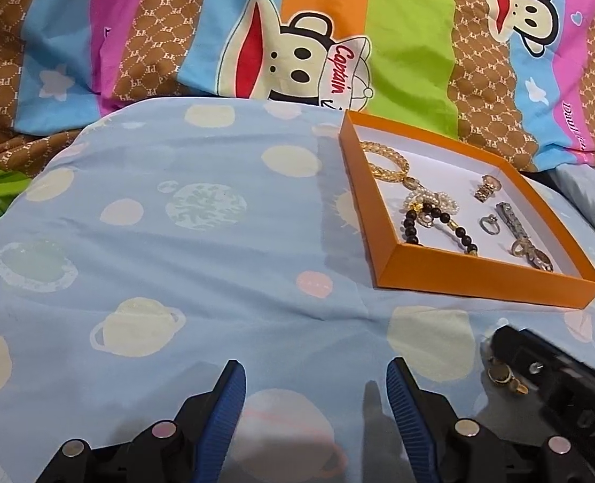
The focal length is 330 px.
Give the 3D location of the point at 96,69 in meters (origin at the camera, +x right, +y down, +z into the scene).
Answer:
(-0.313, -0.279, 0.393)

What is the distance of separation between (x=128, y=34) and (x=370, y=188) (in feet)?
1.525

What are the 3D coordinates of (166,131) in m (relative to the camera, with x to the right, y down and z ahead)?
(-0.121, -0.104, 0.277)

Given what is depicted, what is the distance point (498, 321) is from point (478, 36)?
1.748ft

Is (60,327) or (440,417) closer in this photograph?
(440,417)

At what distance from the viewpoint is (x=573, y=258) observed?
0.219 meters

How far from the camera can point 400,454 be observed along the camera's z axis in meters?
0.109

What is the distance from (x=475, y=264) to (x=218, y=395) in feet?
0.485

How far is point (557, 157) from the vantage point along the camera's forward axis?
16.50 inches

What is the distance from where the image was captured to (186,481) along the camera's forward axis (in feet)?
0.187

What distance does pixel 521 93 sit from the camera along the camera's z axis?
0.450m

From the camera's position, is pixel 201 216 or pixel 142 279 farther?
pixel 201 216

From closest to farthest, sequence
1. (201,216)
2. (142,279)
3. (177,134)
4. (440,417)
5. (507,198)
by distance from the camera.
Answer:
(440,417), (142,279), (201,216), (177,134), (507,198)

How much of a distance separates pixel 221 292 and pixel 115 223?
0.087 meters

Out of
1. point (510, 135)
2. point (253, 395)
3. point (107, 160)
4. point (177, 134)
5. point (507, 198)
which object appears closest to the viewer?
point (253, 395)

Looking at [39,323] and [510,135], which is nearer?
[39,323]

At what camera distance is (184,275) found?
162 mm

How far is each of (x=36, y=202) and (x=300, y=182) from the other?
0.203m

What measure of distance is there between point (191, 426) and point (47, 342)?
0.325 feet

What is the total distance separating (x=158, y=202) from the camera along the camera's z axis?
0.202 m

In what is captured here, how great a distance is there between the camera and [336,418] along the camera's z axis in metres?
0.119

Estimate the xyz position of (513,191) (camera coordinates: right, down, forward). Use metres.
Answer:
(0.244, -0.064, 0.315)

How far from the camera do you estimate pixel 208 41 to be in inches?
15.45
